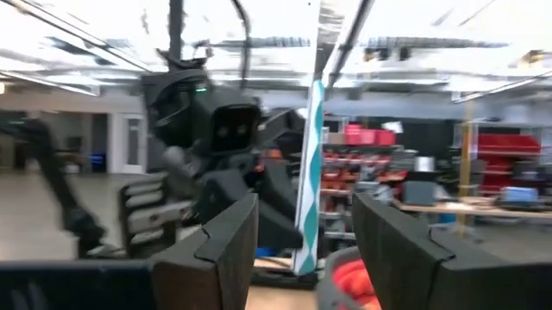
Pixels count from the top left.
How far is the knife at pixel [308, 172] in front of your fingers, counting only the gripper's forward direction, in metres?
about 0.066 metres

